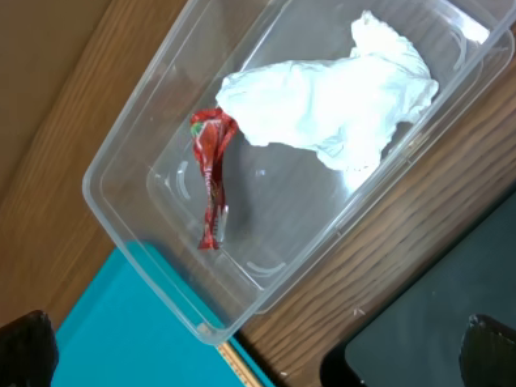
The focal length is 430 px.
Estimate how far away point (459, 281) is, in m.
0.331
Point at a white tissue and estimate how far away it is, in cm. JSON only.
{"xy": [325, 107], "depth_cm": 33.7}
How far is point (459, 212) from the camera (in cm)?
33.2
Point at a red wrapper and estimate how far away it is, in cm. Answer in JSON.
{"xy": [214, 128], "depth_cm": 39.6}
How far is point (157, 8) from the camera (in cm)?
45.6
